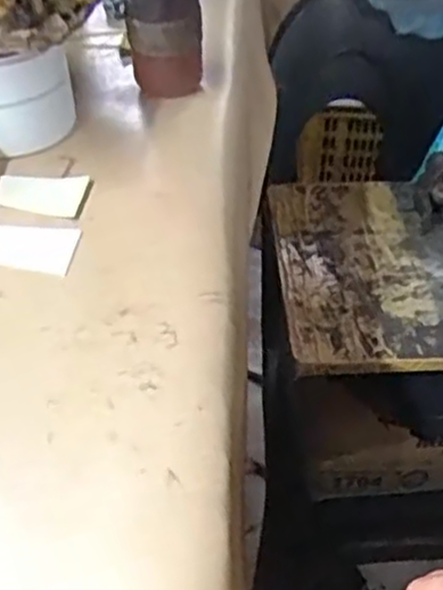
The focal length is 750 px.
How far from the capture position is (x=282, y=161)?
78.9cm

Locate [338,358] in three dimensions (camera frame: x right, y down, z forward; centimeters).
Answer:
(8.7, 4.7, 54.8)

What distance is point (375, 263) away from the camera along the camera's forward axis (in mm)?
655

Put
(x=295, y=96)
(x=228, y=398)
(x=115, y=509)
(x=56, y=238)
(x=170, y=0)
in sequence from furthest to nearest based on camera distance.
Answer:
(x=295, y=96)
(x=170, y=0)
(x=56, y=238)
(x=228, y=398)
(x=115, y=509)

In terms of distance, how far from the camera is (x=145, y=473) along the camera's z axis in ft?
0.989

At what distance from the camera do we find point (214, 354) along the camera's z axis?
0.349m

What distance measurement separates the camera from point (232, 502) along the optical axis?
292 mm

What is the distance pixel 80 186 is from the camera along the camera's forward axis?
45.5 cm

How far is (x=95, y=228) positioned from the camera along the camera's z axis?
1.413 ft

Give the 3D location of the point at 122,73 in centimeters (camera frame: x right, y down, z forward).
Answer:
(-7.1, -15.9, 57.3)

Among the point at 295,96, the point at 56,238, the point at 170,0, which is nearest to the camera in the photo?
the point at 56,238

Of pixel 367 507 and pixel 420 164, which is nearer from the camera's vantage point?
pixel 367 507

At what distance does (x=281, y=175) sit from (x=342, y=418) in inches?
10.78

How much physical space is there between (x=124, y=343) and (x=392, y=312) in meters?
0.299

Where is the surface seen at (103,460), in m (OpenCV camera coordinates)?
(-0.049, 0.068, 0.309)

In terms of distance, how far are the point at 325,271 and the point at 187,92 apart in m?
0.190

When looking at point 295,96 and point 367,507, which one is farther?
point 295,96

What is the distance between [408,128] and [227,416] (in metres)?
0.589

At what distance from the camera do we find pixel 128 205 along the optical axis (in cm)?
44.5

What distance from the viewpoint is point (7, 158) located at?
19.24 inches

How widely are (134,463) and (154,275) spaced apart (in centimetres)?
12.0

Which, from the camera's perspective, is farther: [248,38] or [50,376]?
[248,38]

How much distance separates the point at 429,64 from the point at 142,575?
70.1cm
